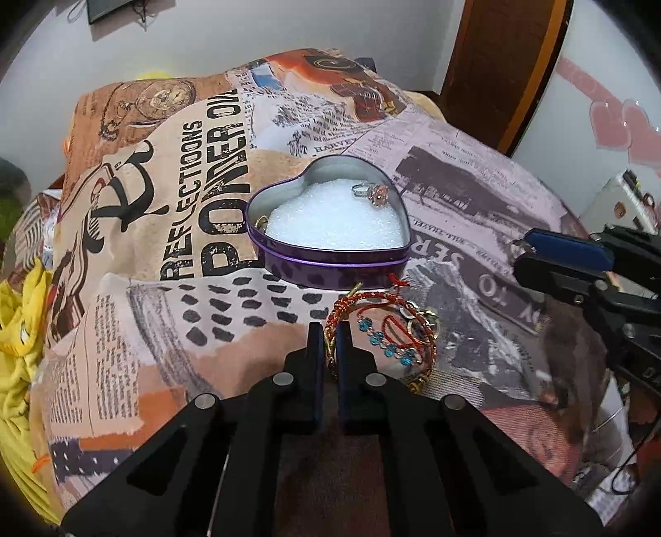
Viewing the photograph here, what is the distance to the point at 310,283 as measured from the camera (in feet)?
0.488

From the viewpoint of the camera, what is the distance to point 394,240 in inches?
5.47

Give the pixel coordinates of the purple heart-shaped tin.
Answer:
(331, 264)

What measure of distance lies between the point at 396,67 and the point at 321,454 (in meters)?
2.033

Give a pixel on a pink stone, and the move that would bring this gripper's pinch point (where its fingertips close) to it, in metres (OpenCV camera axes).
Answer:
[376,193], offset (0.030, -0.084, 0.035)

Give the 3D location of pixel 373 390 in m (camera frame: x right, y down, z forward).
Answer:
(0.013, 0.040, 0.074)

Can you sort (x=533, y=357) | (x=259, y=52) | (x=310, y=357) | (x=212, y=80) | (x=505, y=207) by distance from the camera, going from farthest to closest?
(x=259, y=52), (x=212, y=80), (x=505, y=207), (x=533, y=357), (x=310, y=357)

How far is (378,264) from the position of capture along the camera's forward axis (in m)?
0.133

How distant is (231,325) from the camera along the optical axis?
0.118m

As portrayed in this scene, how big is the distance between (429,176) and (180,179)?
0.231 metres

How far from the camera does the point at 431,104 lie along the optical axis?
43.9 centimetres

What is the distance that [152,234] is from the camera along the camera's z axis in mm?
148

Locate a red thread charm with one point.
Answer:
[393,326]

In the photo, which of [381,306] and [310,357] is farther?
[381,306]

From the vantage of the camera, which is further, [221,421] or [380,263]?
[380,263]

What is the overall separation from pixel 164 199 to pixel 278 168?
0.341 ft

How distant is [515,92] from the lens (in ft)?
3.386

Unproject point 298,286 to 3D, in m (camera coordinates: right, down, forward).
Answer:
(-0.020, 0.012, 0.152)

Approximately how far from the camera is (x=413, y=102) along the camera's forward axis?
382 millimetres

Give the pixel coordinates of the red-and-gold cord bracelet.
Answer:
(334, 317)

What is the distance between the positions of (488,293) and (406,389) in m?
0.110
